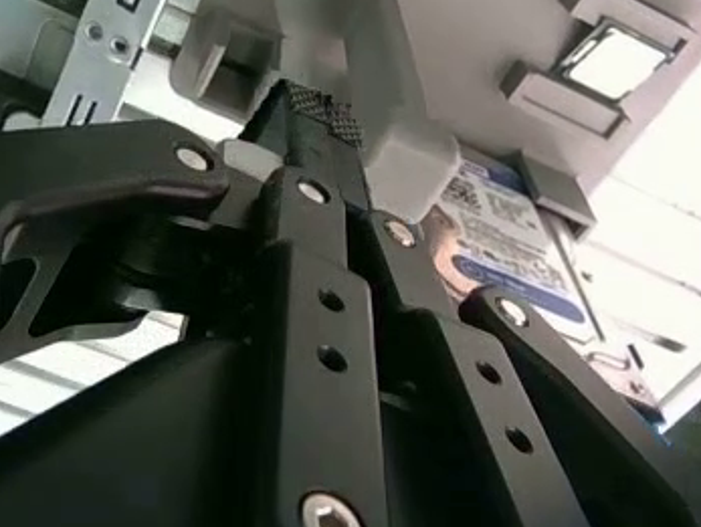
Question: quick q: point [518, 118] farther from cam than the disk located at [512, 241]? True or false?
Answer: True

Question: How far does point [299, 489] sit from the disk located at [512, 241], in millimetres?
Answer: 281 millimetres

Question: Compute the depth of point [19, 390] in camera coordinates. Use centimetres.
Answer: 49.4 centimetres

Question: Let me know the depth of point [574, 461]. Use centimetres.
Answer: 10.9 centimetres

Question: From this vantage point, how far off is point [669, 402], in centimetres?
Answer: 53.2 centimetres

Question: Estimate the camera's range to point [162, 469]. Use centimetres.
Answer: 7.1 centimetres

